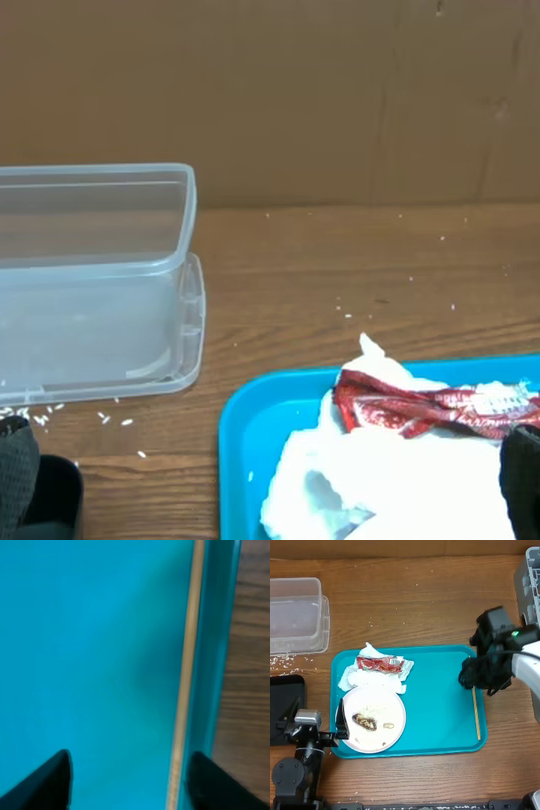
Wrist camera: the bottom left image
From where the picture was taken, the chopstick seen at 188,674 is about 16.1 cm away.
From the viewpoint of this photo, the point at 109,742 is 19.3 cm away.
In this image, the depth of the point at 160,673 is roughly 16.4 cm.
